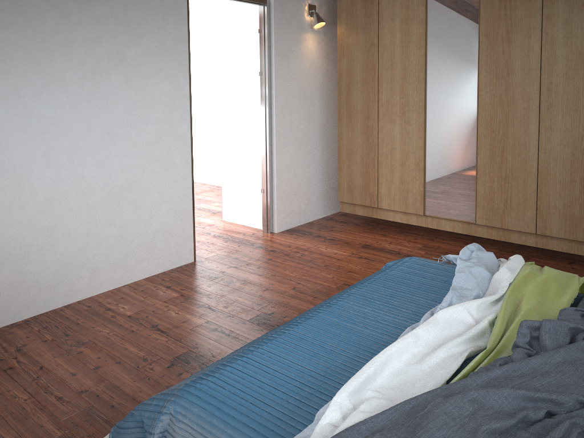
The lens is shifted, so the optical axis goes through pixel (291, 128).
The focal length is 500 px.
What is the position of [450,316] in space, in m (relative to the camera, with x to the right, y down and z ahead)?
(0.64, 0.76, 2.02)

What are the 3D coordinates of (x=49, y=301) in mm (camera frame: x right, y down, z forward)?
(-1444, 1031, 2962)

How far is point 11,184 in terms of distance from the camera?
277 cm

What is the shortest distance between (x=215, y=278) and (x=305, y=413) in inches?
78.9

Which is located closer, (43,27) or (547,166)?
(43,27)

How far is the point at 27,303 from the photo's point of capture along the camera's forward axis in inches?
113

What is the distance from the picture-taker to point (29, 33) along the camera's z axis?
9.23ft

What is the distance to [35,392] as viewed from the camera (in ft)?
7.10

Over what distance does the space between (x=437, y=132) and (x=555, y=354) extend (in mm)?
2653

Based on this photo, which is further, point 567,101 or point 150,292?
point 567,101

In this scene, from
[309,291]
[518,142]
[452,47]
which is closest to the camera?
[309,291]

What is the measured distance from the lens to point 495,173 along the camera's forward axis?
12.5 ft

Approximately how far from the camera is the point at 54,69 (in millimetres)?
2927

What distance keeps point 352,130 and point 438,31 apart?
1177mm

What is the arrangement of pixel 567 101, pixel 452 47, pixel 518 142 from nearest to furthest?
pixel 567 101 < pixel 518 142 < pixel 452 47

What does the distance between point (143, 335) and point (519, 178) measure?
2.78 meters

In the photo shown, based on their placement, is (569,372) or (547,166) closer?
(569,372)

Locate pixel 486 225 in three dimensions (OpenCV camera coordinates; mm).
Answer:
(1513, 755, 3877)

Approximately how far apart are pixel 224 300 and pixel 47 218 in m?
1.17

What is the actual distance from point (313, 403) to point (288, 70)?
3.27 m

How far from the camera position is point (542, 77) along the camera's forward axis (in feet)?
11.6

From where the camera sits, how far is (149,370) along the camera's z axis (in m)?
2.32

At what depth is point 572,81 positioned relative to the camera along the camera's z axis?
3.42 metres
